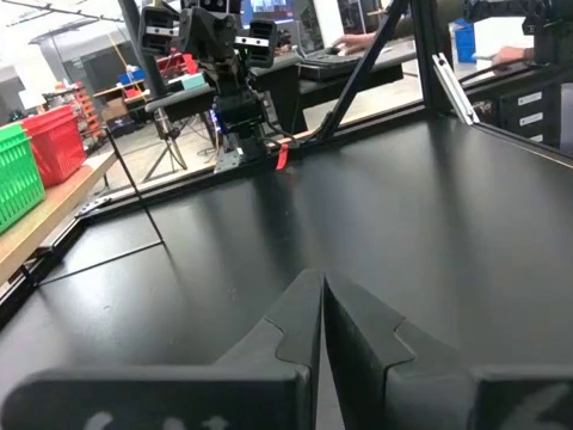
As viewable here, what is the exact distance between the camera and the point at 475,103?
819 mm

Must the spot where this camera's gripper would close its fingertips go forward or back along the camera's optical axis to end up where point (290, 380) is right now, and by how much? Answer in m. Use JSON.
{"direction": "back", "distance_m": 0.076}

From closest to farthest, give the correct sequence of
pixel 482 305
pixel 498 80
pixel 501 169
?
pixel 482 305 < pixel 501 169 < pixel 498 80

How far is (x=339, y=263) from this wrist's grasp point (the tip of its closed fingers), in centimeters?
34.3

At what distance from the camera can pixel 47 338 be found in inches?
18.38

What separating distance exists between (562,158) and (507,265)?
0.260 m

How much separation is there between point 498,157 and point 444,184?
109 mm

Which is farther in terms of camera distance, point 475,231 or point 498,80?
point 498,80

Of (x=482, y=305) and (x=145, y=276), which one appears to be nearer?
(x=482, y=305)

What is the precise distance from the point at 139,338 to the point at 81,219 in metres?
0.524

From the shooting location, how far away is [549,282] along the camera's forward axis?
1.110ft

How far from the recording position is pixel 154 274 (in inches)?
21.24

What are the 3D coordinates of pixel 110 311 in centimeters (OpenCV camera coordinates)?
(-22.3, 12.2, 48.7)

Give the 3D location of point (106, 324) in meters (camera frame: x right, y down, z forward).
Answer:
(-0.218, 0.132, 0.465)

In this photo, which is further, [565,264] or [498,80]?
[498,80]

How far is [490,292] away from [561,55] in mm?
719

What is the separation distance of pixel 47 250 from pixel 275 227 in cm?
45.0

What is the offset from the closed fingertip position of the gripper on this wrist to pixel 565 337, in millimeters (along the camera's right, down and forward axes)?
(201, 72, 179)

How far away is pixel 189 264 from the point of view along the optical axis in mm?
538

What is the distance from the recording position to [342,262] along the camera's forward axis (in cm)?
44.6

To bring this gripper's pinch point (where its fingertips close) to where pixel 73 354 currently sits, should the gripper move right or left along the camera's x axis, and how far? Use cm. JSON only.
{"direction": "left", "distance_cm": 24.8}

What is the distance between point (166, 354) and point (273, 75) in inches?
38.22

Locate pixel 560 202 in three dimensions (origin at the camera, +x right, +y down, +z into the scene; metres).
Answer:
(0.309, -0.014, 0.433)

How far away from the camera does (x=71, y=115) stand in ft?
1.655

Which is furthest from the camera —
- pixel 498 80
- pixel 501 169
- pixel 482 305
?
pixel 498 80

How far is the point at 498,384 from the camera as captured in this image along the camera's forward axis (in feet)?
0.112

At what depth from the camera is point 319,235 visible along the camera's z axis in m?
0.510
